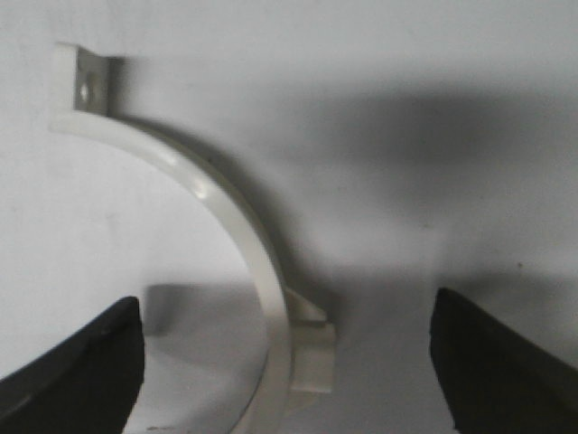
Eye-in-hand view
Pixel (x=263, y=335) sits 5in from the camera.
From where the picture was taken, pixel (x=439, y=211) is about 5in away.
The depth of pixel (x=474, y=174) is 5in.
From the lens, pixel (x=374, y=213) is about 5in away.
